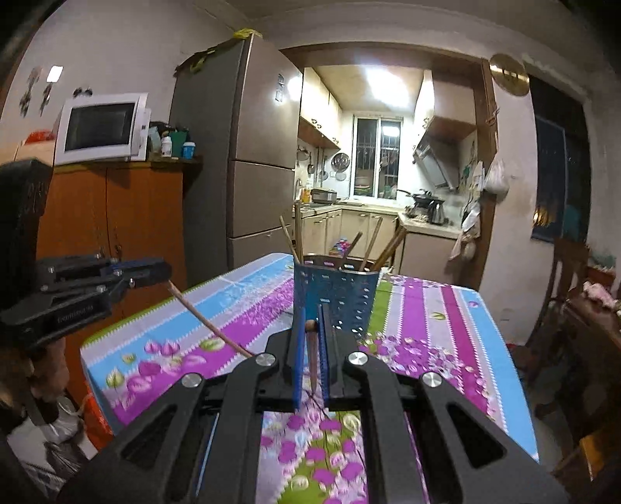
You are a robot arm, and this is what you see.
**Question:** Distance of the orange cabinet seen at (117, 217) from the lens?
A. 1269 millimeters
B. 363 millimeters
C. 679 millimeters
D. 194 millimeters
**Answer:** C

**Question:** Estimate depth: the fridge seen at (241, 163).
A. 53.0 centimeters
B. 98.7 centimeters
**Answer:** B

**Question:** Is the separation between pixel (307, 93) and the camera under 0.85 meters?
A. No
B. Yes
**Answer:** A

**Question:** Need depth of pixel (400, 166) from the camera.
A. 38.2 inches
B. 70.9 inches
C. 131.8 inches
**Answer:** C

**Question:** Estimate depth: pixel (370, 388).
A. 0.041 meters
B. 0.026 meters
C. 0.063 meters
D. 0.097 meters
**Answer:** C

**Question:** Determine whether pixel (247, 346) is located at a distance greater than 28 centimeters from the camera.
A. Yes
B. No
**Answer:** A

